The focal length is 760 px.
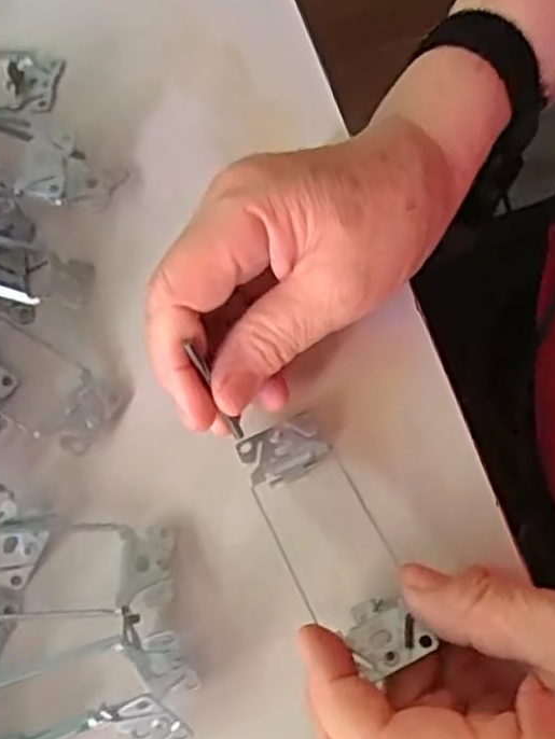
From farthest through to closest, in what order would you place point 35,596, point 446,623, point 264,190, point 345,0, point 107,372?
point 345,0, point 107,372, point 35,596, point 264,190, point 446,623

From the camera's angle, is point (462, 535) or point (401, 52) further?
point (401, 52)

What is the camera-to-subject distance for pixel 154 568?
0.948ft

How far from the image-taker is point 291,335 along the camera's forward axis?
0.279 m

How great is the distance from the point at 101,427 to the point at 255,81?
0.651 ft

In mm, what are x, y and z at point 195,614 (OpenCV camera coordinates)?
(-31, 94, 291)

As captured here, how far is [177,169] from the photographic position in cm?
37.9

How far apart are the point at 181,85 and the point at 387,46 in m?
0.657

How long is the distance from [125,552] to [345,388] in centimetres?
10.7

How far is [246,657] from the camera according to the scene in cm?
28.3

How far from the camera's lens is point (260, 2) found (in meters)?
0.427

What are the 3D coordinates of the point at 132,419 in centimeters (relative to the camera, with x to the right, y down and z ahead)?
(-6.1, 2.2, 32.8)

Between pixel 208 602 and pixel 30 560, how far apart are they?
0.071m

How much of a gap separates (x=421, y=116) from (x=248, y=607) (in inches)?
7.90

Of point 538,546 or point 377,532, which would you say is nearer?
point 377,532

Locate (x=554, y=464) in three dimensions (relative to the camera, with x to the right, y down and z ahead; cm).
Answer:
(14.2, 4.9, 37.8)

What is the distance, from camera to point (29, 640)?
29.4 centimetres

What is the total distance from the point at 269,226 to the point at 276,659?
15.8 cm

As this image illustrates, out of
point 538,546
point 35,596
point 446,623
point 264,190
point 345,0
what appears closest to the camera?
point 446,623

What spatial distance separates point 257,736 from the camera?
27.2 cm

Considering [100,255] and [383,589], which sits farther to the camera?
[100,255]

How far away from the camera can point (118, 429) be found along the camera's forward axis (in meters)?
0.326

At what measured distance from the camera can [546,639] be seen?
220 millimetres
